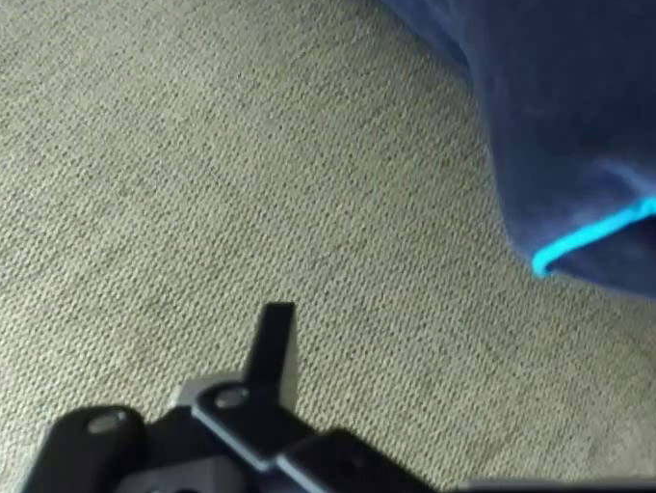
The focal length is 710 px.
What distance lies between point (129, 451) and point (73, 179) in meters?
0.25

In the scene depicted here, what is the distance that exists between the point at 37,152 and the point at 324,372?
16.9 cm

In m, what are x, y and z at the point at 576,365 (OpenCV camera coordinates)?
(0.126, 0.060, 0.355)

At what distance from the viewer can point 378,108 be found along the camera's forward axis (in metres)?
0.36

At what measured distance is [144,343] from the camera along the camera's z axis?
317 millimetres

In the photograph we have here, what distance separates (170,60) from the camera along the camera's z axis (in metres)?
0.35

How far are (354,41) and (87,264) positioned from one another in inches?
6.86

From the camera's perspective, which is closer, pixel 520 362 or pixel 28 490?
pixel 28 490

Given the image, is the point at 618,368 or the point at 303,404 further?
the point at 618,368

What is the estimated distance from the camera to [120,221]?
329mm

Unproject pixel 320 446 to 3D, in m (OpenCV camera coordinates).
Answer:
(-0.001, 0.027, 0.096)

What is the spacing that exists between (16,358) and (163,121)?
0.418ft

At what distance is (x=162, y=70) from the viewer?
352 mm

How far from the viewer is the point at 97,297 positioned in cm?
32.2

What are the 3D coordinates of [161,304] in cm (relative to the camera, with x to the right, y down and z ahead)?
(-7.4, 2.6, 32.0)

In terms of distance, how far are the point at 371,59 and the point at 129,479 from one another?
0.981ft

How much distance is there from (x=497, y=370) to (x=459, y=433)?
0.116 ft

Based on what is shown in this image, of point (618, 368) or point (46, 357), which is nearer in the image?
point (46, 357)

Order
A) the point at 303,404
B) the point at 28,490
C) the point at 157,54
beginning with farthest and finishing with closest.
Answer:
the point at 157,54 > the point at 303,404 > the point at 28,490

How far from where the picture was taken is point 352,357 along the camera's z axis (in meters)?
0.32

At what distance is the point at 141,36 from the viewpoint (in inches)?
14.07

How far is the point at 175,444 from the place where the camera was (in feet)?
0.38

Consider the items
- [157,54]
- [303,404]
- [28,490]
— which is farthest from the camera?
[157,54]
